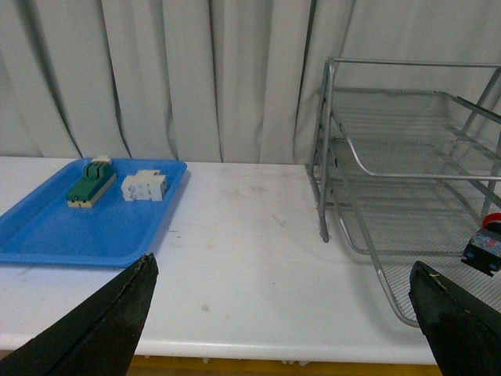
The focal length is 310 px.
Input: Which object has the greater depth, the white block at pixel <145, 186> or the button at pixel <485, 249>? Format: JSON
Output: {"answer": "white block"}
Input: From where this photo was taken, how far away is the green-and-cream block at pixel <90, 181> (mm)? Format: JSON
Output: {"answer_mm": 590}
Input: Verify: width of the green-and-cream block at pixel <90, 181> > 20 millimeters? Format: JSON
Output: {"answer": true}
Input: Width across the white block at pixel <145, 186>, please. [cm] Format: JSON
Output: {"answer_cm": 8.2}
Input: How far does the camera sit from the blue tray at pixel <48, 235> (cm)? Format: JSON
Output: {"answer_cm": 51.9}
